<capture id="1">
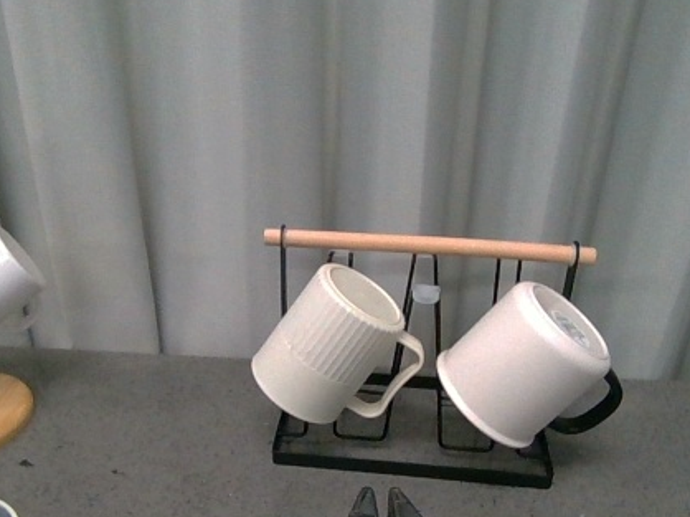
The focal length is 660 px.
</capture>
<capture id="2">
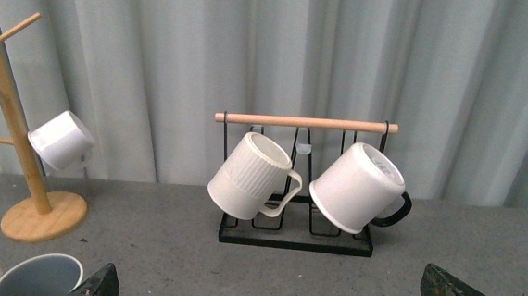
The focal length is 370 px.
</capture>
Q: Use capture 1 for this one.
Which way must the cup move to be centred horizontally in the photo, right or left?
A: left
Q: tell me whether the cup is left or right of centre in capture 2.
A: left
